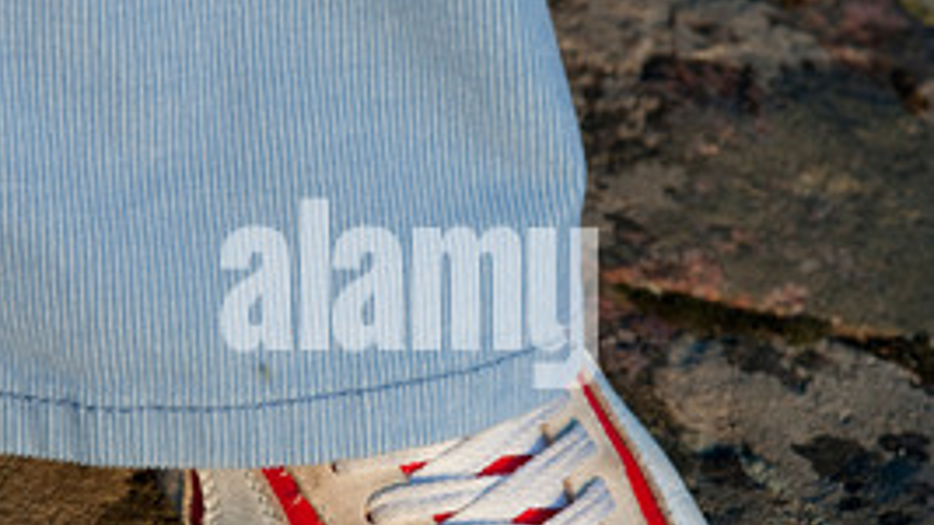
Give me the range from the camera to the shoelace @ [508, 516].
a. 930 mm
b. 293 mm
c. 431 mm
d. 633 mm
d.
